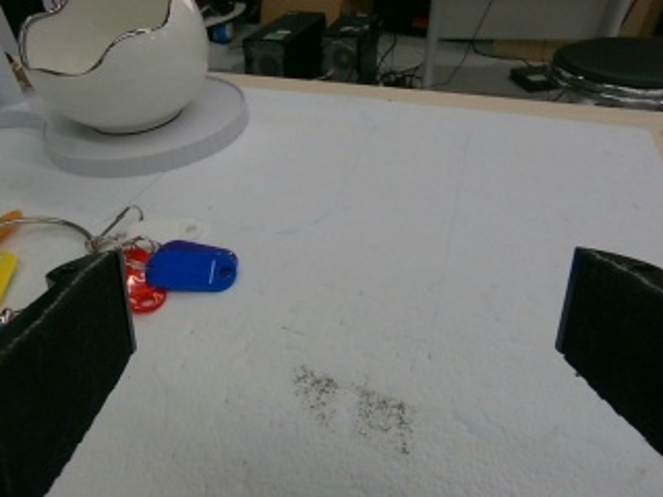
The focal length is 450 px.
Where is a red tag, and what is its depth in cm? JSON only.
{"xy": [146, 295], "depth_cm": 22.7}
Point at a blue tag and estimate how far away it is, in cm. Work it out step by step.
Position in the image: (191, 266)
Opposite edges: (148, 266), (237, 266)
Apparent size = 237 - 148 = 89 px
Physical size ≈ 4.5 cm
Depth = focal length × physical size / apparent size = 450 × 4.5 / 89 = 22.8 cm
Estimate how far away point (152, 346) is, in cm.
20.6
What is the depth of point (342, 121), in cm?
37.0
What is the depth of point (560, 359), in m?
0.190
